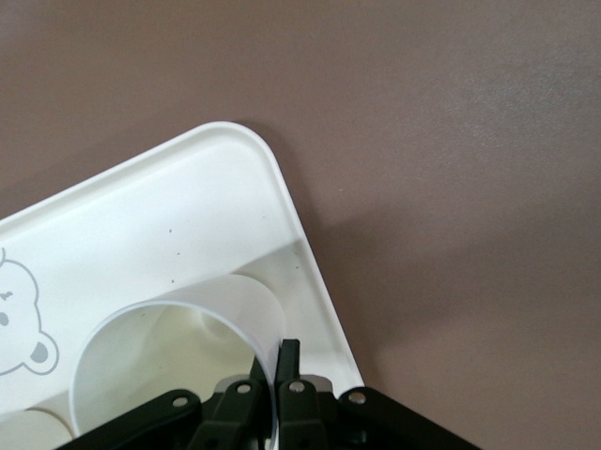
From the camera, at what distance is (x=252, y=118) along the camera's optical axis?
0.677 feet

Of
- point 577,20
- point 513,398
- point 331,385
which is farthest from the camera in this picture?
point 513,398

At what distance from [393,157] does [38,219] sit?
22.9cm

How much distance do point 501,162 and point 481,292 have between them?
0.230ft

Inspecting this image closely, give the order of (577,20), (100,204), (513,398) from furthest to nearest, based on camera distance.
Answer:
1. (100,204)
2. (513,398)
3. (577,20)

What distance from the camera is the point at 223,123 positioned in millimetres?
201

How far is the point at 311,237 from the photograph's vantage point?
20.8cm

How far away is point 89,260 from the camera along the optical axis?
234mm

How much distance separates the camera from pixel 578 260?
186 mm

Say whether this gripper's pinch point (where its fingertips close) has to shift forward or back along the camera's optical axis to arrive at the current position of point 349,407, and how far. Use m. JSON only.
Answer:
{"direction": "back", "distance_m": 0.059}

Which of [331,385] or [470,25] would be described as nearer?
[331,385]

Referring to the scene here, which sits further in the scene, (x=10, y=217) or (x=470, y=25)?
(x=10, y=217)

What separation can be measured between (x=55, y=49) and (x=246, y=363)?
22.4cm

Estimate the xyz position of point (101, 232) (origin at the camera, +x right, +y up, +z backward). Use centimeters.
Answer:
(-12.8, -0.4, -23.0)

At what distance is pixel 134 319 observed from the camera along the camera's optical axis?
0.156 meters

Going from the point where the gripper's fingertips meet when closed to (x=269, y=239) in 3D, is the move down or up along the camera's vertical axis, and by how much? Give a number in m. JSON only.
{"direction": "up", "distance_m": 0.052}

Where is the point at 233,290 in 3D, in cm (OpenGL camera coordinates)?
(-3.2, -3.0, -17.0)

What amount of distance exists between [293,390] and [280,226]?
108 millimetres

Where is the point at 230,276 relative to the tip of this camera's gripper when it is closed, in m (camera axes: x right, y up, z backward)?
(-0.031, 0.031, -0.045)

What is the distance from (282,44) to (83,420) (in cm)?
19.6

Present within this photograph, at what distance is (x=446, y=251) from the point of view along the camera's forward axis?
0.645 ft

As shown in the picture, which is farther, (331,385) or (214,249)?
(214,249)

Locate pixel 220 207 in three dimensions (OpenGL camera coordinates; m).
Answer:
(-0.049, 0.011, -0.214)

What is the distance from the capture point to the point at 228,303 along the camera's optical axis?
14.6cm

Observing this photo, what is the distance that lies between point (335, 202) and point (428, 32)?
0.100m

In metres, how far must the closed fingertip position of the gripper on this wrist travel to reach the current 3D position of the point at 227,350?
0.056

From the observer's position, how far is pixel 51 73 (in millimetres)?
225
